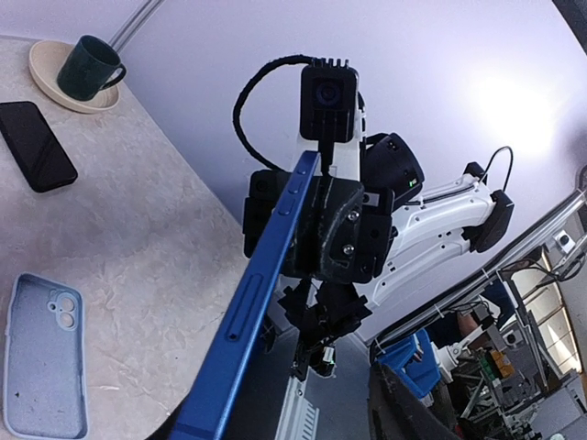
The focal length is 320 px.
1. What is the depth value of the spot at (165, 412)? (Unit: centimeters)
27.0 cm
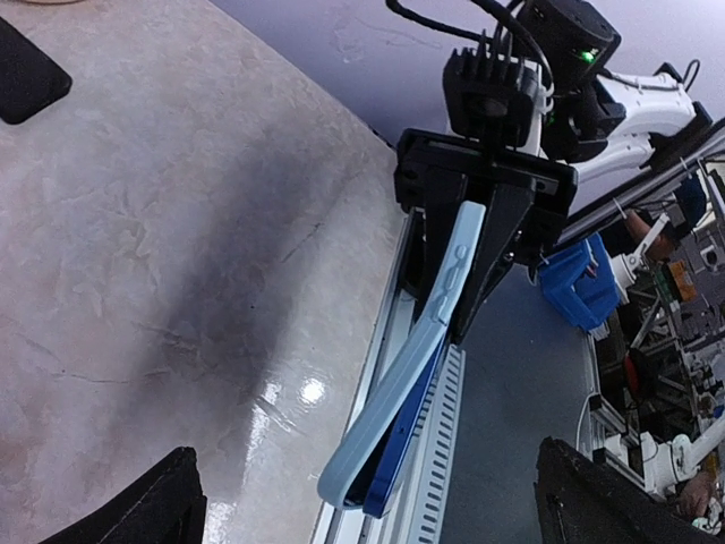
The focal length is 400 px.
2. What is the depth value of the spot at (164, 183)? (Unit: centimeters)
29.8 cm
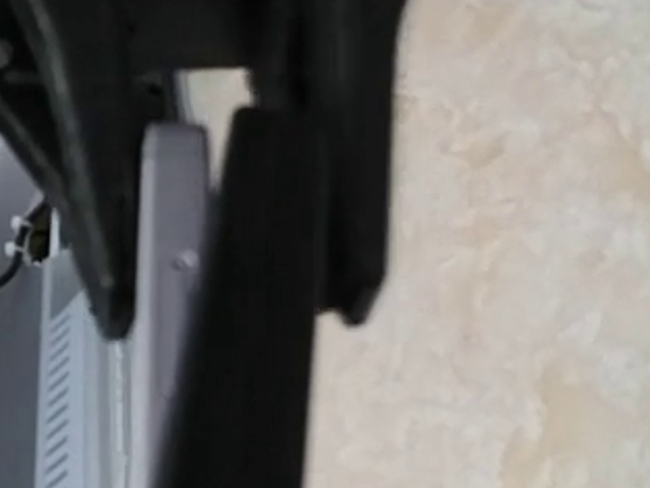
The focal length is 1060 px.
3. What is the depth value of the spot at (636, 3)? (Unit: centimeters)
38.5 cm
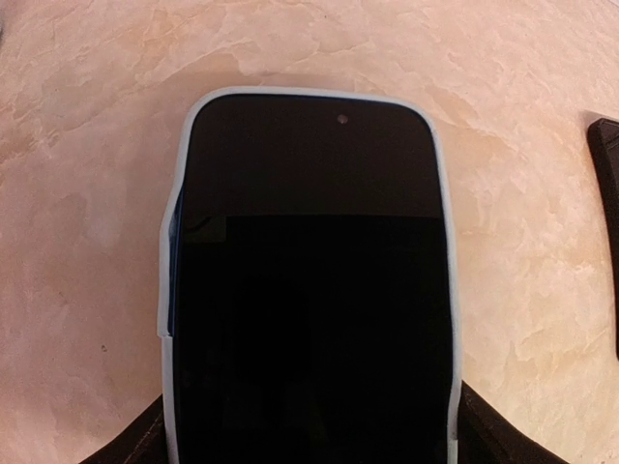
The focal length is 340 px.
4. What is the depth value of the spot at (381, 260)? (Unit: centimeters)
8.3 cm
